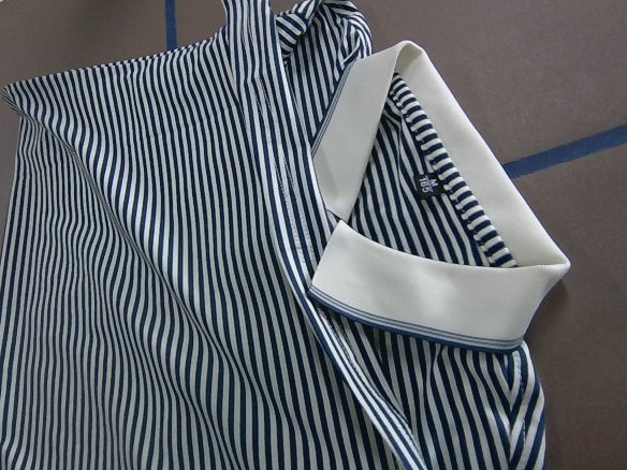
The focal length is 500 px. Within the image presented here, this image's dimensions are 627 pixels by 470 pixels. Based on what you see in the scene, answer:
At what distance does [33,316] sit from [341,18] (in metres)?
0.300

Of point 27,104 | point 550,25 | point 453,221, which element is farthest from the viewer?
point 27,104

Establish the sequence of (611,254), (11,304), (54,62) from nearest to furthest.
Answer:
1. (611,254)
2. (11,304)
3. (54,62)

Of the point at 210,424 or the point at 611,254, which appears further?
the point at 210,424

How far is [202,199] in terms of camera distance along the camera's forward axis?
33.3 centimetres

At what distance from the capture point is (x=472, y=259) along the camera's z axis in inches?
9.89

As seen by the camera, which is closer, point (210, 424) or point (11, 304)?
point (210, 424)

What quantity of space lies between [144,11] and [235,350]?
33.2 cm

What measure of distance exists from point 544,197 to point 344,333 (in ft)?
0.410

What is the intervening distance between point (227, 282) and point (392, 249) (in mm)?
102

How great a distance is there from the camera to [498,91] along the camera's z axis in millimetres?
287

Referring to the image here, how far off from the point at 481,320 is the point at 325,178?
0.412 ft

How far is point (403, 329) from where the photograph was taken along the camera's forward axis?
245 mm

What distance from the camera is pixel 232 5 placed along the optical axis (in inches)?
14.65

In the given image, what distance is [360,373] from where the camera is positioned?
244 mm

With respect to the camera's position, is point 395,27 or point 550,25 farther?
point 395,27

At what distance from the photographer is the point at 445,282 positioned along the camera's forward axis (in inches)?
9.77

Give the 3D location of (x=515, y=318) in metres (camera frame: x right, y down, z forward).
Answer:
(0.091, 0.037, 0.224)

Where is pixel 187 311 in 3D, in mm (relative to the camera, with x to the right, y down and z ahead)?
(-75, 46, 297)

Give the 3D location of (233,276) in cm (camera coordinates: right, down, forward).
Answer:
(-4.8, 2.5, 29.9)

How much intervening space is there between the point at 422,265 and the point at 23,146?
1.196 feet

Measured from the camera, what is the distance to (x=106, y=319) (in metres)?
0.321

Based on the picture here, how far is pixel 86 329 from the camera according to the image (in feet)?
1.074
